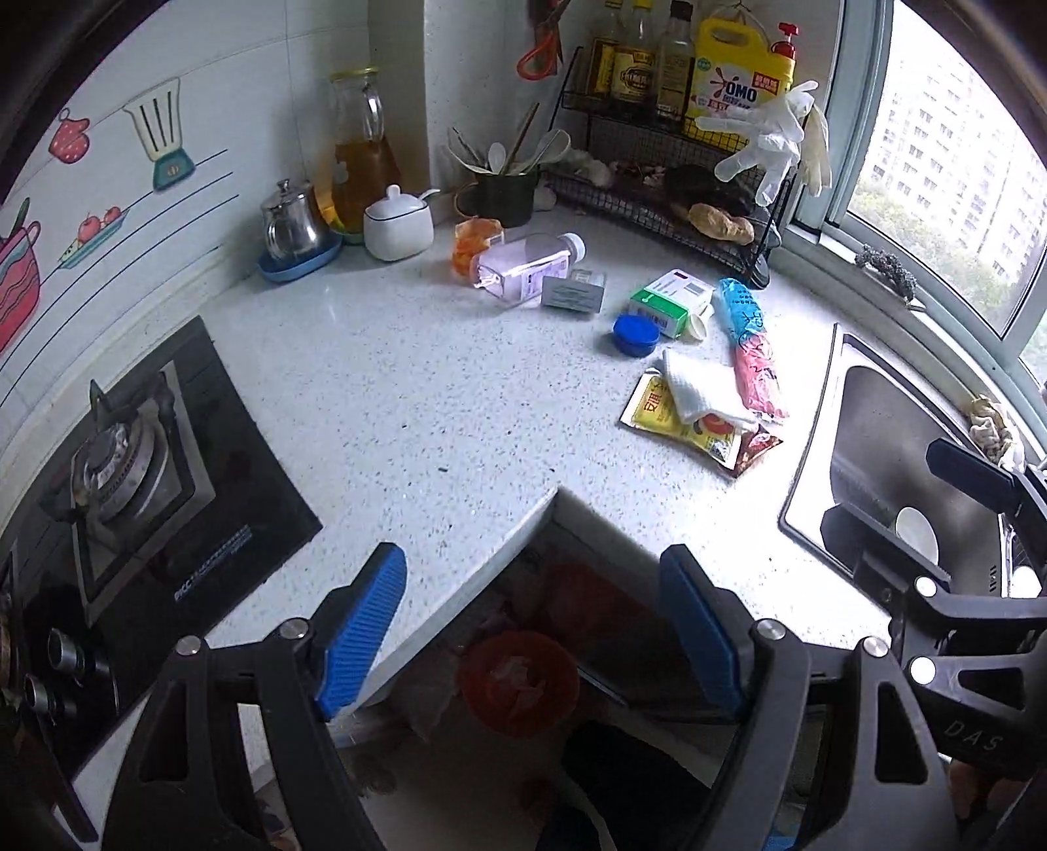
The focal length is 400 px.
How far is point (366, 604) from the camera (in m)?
0.086
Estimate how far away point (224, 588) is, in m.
0.213
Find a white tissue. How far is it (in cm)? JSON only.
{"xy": [704, 393], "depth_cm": 31.0}
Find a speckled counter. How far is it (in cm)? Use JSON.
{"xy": [406, 406], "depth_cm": 32.5}
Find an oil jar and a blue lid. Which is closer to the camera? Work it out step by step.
Oil jar: pixel (360, 158), depth ≈ 42.9 cm
Blue lid: pixel (637, 334), depth ≈ 36.5 cm
Compare the depths: 36.5 < 42.9
Answer: blue lid
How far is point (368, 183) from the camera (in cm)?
46.4
